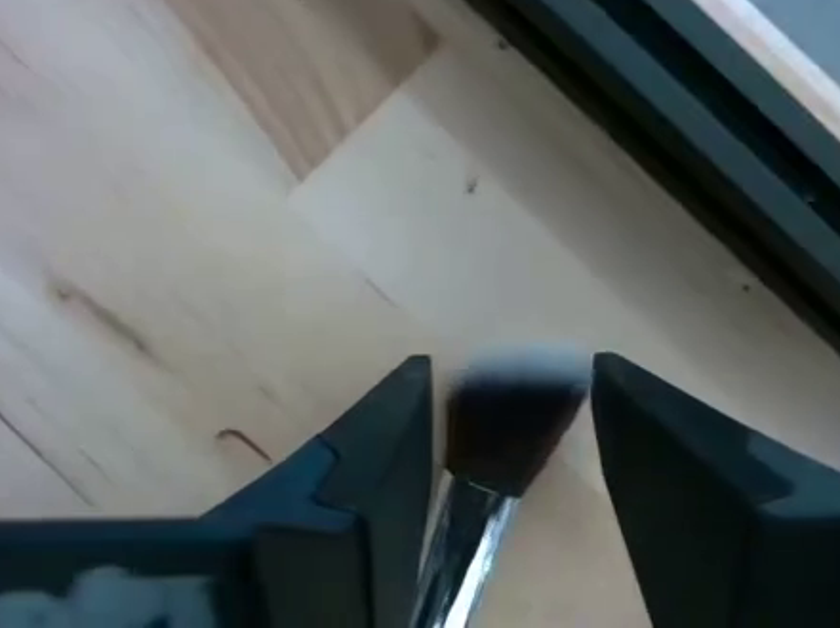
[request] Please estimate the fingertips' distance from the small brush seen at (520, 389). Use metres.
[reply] About 0.002 metres straight-line.
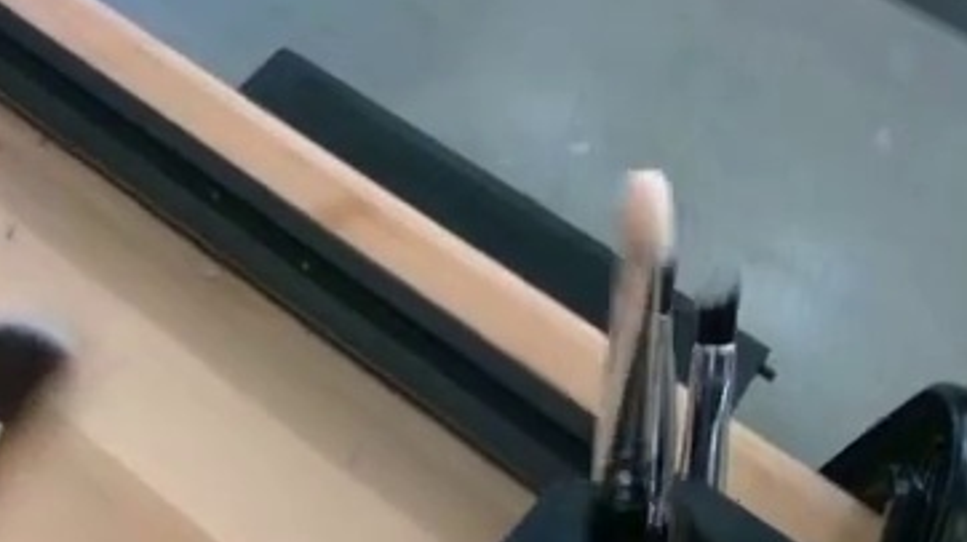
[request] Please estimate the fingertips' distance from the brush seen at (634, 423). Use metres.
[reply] About 0.014 metres straight-line.
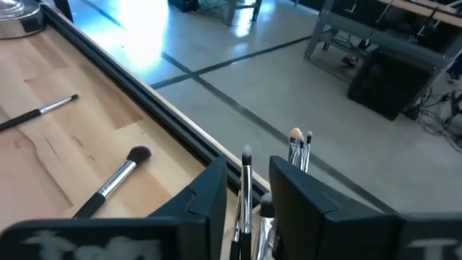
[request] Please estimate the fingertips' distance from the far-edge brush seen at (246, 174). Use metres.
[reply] About 0.030 metres straight-line.
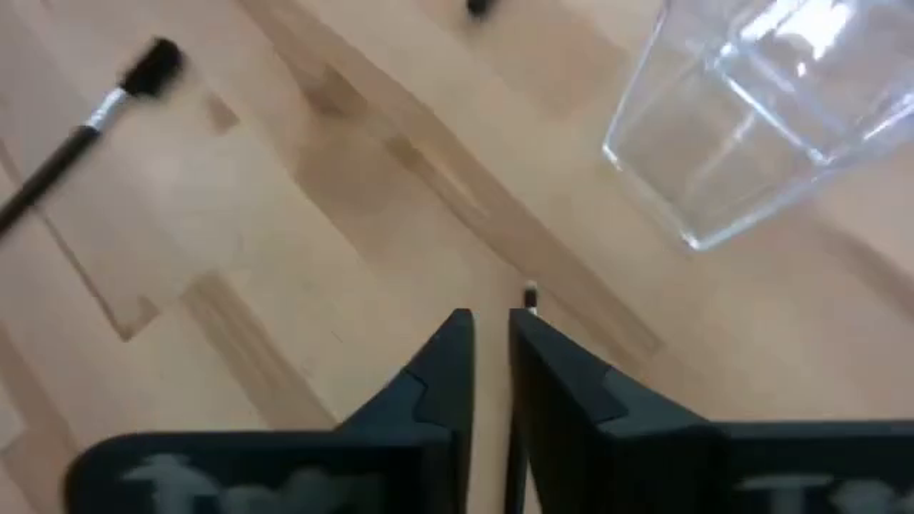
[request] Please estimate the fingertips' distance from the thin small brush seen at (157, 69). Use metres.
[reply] About 0.192 metres straight-line.
